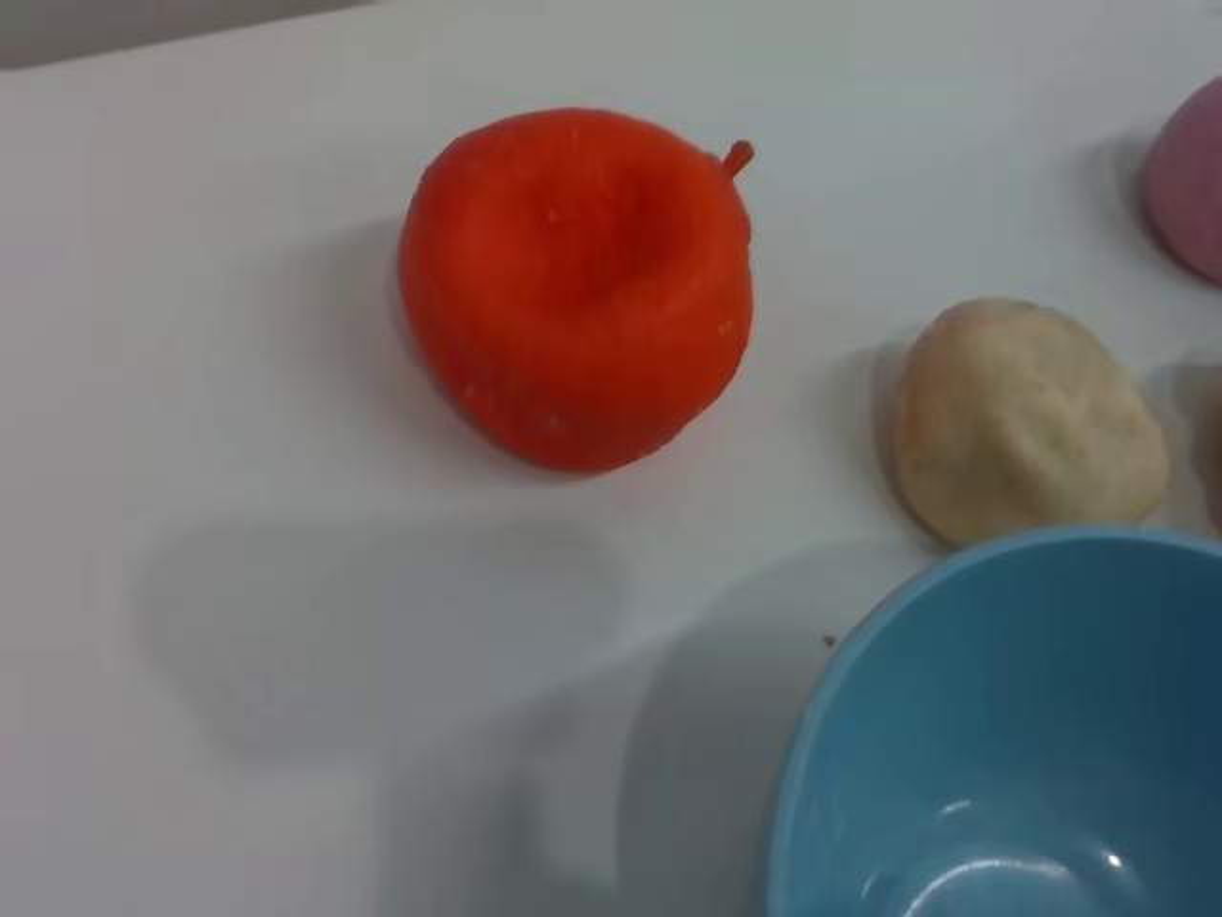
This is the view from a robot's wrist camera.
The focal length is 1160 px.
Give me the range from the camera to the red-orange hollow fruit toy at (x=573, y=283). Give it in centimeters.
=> About 24.8 centimeters.
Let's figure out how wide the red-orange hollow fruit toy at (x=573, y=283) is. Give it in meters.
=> About 0.078 meters.
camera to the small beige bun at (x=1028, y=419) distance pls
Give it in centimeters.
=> About 26.7 centimeters.
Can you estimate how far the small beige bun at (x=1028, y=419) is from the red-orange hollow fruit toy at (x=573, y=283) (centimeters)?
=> About 10.9 centimeters.
